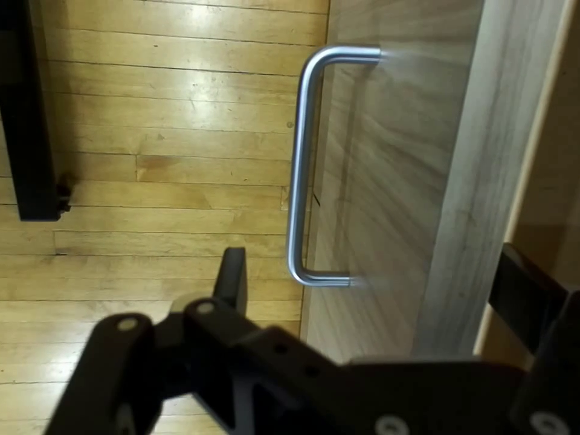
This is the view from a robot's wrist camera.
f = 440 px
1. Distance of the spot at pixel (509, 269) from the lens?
approx. 144 millimeters
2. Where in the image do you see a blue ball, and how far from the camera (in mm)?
not in view
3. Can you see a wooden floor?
yes
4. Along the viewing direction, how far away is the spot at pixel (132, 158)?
approx. 961 millimeters
